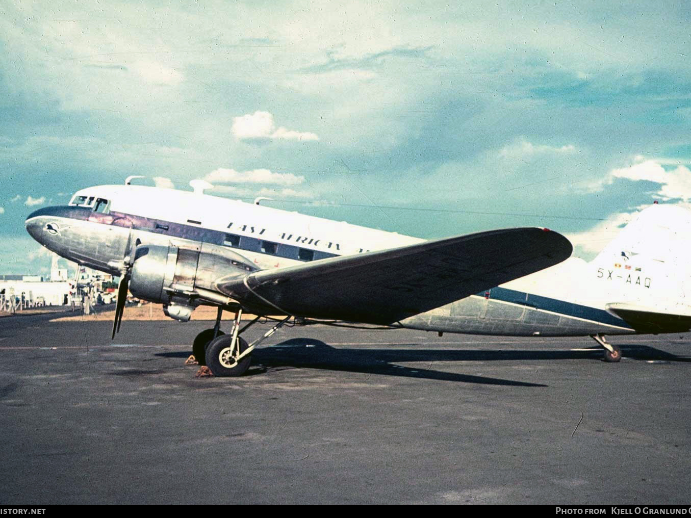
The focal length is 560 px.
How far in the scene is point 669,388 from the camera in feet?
36.7

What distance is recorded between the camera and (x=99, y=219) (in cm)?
1371

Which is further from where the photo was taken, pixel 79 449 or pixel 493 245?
pixel 493 245

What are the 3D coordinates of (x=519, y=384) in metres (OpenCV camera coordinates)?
(3.63, 2.62, 11.62)

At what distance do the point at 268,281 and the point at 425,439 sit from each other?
5.12 meters

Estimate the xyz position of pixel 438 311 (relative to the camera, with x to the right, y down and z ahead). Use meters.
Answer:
(2.22, 1.27, 13.41)

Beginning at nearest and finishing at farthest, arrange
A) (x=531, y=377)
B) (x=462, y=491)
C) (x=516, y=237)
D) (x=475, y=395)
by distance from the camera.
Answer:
(x=462, y=491) < (x=516, y=237) < (x=475, y=395) < (x=531, y=377)

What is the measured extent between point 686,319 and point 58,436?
47.6 feet

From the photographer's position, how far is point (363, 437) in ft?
23.0

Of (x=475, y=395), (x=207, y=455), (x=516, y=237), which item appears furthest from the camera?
(x=475, y=395)

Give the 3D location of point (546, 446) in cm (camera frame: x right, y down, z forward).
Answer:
(238, 223, 660)

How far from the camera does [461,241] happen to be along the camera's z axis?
348 inches

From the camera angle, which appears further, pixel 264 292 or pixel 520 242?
pixel 264 292

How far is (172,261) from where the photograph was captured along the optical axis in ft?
38.8

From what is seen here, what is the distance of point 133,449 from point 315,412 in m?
2.95

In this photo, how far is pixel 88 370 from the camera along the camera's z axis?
43.1 ft

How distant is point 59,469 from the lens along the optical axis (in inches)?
220

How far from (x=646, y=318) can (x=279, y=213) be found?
10.2 m

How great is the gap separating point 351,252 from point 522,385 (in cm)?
501

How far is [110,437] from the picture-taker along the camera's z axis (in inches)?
273

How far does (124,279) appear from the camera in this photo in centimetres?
1274

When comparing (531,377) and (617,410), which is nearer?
(617,410)

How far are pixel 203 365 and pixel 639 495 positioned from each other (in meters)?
10.3
